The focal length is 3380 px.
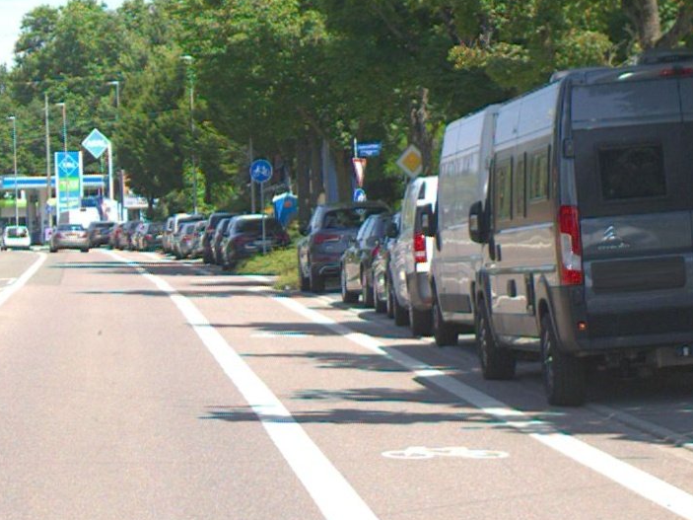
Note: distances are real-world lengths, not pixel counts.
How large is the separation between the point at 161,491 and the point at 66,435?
170 inches

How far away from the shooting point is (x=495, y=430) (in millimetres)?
24156

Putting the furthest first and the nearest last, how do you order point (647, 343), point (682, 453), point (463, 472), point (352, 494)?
point (647, 343)
point (682, 453)
point (463, 472)
point (352, 494)

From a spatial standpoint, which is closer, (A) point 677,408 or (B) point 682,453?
(B) point 682,453

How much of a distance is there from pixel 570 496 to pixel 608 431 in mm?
5587

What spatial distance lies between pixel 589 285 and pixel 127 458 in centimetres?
554

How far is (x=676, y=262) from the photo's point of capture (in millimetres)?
25602

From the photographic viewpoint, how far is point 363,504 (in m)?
18.0

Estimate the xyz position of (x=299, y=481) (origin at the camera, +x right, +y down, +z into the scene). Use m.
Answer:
(-0.28, 1.26, 19.51)

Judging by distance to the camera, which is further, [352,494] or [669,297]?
[669,297]

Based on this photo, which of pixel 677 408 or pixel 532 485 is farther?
pixel 677 408

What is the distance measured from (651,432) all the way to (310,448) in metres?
3.01

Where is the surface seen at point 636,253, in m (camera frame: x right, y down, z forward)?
(2.17, -0.05, 25.60)

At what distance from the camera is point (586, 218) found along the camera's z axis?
25.6m

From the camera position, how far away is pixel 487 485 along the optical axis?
1930cm

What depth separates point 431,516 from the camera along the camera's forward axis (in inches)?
682

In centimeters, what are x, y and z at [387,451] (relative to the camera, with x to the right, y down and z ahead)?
(27, 123, 2184)

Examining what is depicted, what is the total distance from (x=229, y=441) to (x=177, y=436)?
523 millimetres

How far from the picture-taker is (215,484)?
19.3 m

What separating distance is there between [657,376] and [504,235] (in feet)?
13.5

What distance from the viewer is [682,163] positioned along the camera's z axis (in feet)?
84.5

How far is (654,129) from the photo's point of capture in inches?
1011

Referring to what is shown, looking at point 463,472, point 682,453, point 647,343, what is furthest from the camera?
point 647,343
